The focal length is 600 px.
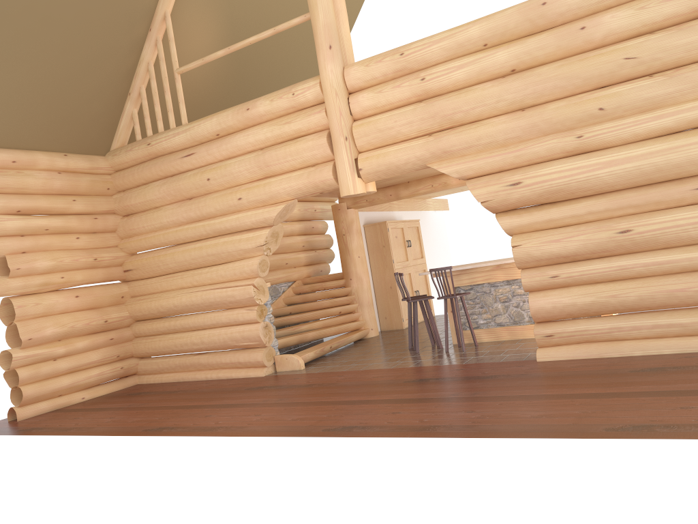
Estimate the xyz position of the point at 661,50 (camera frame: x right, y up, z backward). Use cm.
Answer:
(350, 237, -677)

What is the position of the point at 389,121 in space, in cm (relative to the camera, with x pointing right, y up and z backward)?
(57, 197, -850)

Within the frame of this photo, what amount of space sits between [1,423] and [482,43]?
30.2 ft

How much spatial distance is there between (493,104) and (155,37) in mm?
6487

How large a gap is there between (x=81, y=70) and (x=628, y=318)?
9299 mm

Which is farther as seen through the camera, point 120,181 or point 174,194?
point 120,181

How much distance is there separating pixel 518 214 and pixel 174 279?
6329mm

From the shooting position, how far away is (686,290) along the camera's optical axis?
22.3ft

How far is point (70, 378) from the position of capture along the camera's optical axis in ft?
33.9

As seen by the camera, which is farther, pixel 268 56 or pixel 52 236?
pixel 268 56

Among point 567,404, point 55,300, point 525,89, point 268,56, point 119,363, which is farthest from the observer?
point 268,56

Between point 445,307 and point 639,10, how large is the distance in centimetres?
477

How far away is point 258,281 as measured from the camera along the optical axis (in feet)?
33.1

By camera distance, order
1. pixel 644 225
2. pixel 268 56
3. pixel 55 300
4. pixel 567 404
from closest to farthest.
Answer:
1. pixel 567 404
2. pixel 644 225
3. pixel 55 300
4. pixel 268 56

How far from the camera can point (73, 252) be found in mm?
10710

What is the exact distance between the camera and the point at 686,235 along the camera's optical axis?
6781mm

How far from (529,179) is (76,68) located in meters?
7.64

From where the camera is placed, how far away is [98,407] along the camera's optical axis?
9.58m

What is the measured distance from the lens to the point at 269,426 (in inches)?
258

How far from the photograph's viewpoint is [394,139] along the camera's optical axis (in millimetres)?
8591

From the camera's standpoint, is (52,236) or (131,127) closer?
(52,236)

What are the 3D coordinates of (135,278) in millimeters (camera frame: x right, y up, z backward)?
(-4116, -322, -11642)

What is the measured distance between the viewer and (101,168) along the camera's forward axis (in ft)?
37.4
